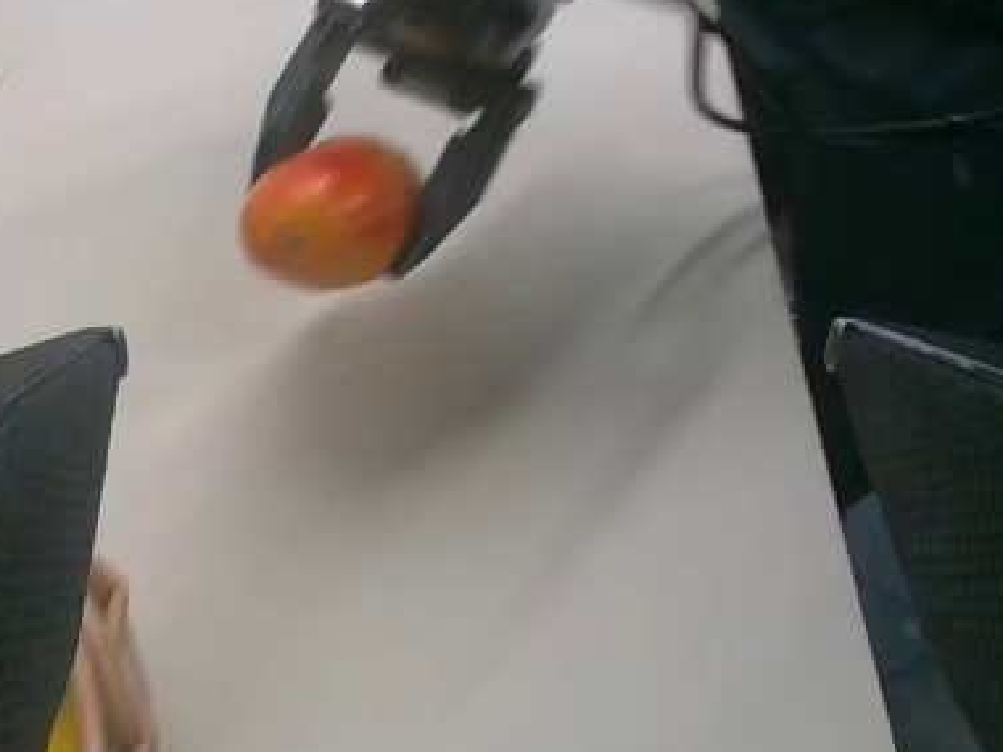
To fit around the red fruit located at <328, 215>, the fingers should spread 5.7cm.
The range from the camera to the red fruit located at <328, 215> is 34.8cm.
